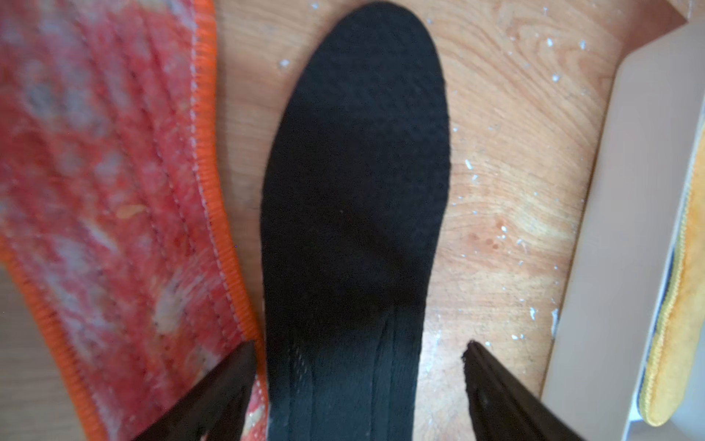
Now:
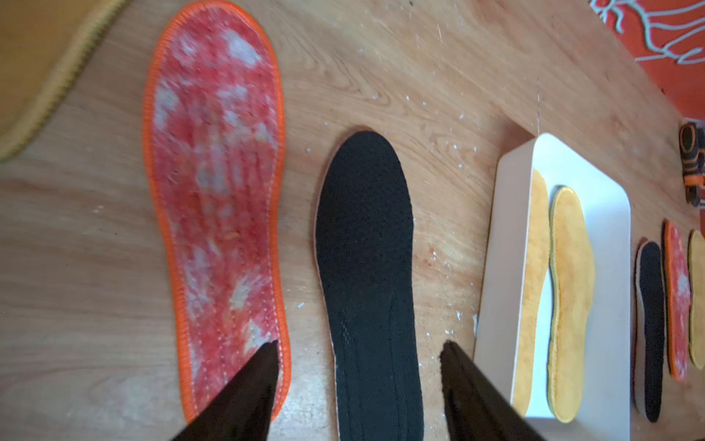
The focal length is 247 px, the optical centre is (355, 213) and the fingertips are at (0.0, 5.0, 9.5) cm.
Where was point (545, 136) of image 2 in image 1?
out of view
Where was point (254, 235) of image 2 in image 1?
[177, 206]
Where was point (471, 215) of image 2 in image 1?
[564, 163]
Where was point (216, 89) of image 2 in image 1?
out of view
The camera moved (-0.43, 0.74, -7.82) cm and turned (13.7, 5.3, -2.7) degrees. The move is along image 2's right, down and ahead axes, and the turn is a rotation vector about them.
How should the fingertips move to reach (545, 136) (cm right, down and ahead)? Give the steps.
Same point in image 1: out of view, so can't triangulate
Depth by eye ≈ 23.2 cm
Right of the camera ≈ 17.8 cm
Down from the camera ≈ -6.8 cm
From the fingertips = (right, down, depth) − fingertips = (17.8, -6.8, 23.2) − (0.0, 5.0, 9.5) = (17.8, -11.8, 13.7) cm
Between the fingers? no
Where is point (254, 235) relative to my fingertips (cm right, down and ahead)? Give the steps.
Same point in image 1: (177, 206)
Lens distortion: small
Corrected for the turn = (177, 206) rotated by (-13.7, -5.3, 2.7) degrees = (135, 258)
Parallax in x = 135 − 254 = -119 px
Pixels from centre = 135 − 355 = -220 px
Depth = (focal length × move right − pixels from centre × move ahead) ÷ parallax = (247 × (-0.43) − (-220) × (-7.82)) ÷ (-119) = (-106.21 − 1720.4) ÷ (-119) = -1826.61 ÷ (-119) = 15.3 cm
Right of the camera = (x − centre x) × depth ÷ focal length = (254 − 355) × 15.3 ÷ 247 = -6.3 cm
Down from the camera = (y − centre y) × depth ÷ focal length = (235 − 213) × 15.3 ÷ 247 = 1.4 cm
From the fingertips = (right, down, depth) − fingertips = (-6.3, 1.4, 15.3) − (0.0, 5.0, 9.5) = (-6.3, -3.6, 5.8) cm
Between the fingers? no
